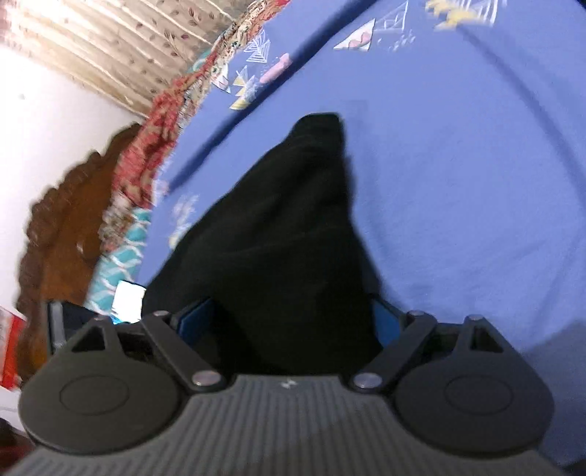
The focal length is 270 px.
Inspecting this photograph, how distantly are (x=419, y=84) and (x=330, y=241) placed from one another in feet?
0.446

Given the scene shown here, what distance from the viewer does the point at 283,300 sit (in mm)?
123

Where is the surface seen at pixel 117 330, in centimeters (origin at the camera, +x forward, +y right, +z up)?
(7.5, -5.5, -2.9)

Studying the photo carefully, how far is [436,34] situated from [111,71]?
1.501 metres

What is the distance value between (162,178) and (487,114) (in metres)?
0.823

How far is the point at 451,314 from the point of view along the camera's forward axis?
0.350ft

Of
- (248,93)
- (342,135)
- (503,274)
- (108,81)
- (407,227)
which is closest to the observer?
(503,274)

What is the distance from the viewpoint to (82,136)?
1.103 m

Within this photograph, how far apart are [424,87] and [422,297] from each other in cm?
14.1

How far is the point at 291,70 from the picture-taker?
1.166 feet

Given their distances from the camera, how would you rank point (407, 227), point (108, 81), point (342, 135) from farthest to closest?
1. point (108, 81)
2. point (342, 135)
3. point (407, 227)

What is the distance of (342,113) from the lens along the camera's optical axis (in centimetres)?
21.5

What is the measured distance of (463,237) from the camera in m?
0.110

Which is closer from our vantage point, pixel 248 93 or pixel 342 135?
pixel 342 135

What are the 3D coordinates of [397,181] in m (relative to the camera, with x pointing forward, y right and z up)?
(0.152, 0.071, 0.038)

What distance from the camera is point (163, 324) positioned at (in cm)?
8.0

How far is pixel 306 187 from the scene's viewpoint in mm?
162

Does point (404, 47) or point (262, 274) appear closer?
point (262, 274)

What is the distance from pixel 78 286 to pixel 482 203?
1.230 meters

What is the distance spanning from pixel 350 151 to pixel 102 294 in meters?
0.907

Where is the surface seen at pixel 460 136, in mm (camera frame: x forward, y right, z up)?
(120, 101, 61)

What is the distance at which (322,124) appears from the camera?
20.2 centimetres

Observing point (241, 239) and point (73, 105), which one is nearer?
point (241, 239)
